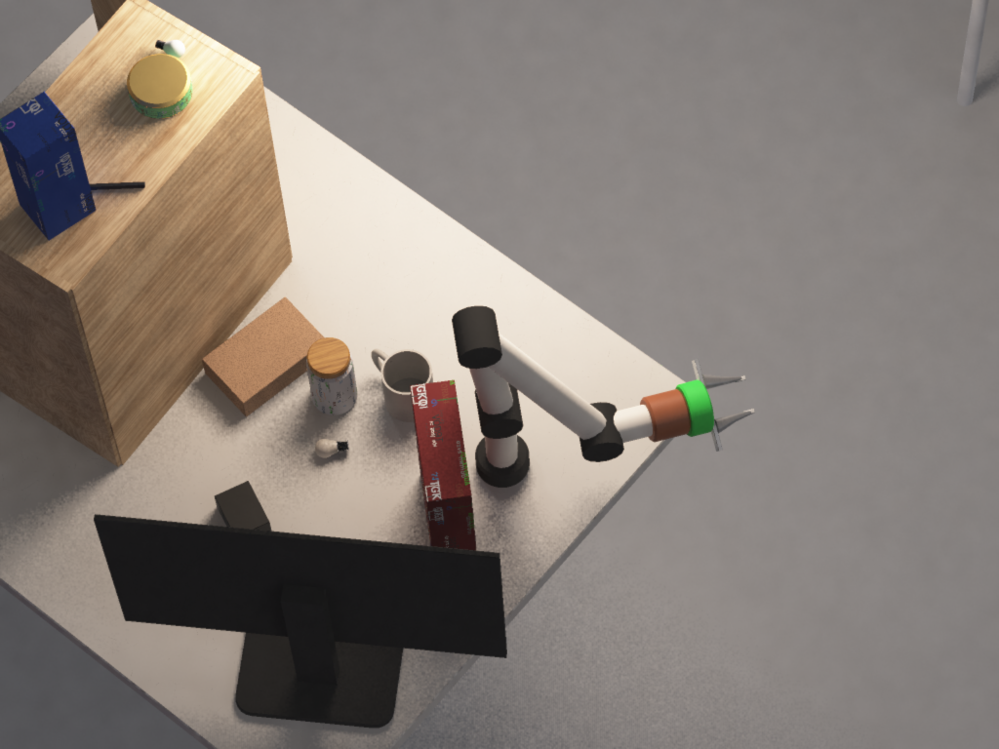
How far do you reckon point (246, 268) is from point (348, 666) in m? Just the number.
0.60
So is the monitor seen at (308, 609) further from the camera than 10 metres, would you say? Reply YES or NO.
NO
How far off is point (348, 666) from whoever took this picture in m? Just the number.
4.84
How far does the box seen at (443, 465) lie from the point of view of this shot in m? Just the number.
4.69
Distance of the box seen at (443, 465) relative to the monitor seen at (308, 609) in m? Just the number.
0.27
